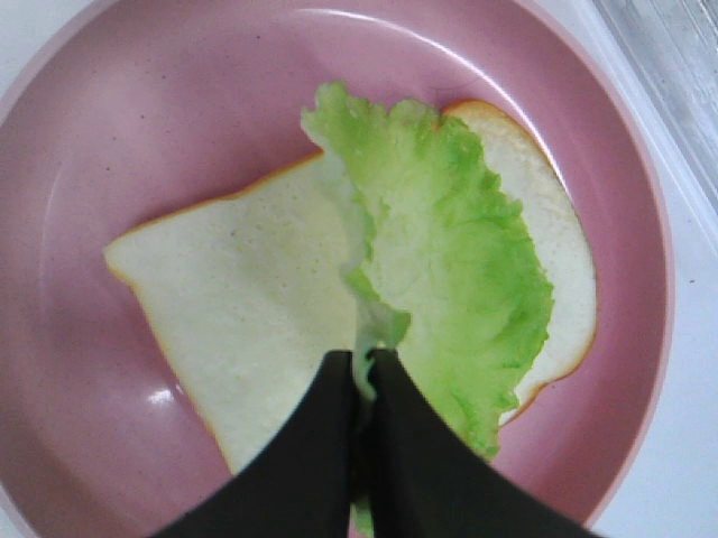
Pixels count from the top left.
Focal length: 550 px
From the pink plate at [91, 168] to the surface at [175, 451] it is 8.9 cm.
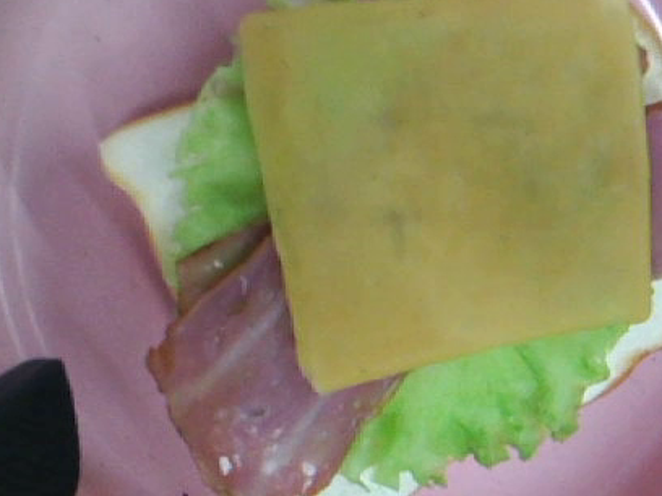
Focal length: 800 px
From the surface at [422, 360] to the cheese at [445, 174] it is 4.1 cm.
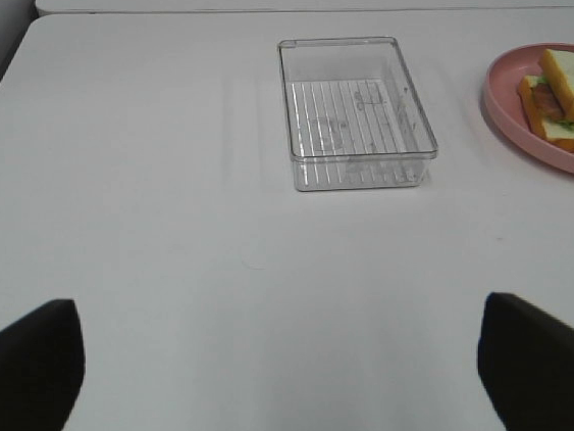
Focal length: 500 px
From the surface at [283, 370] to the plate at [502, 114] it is 34.2 cm.
